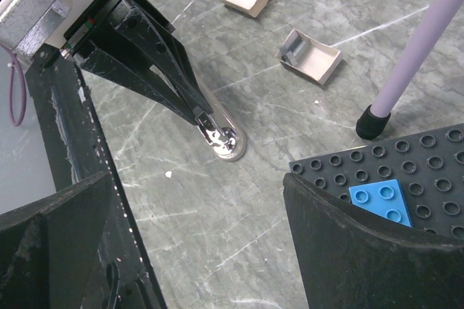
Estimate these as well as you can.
the grey baseplate located at (428, 158) side relative to gripper (left/right): right
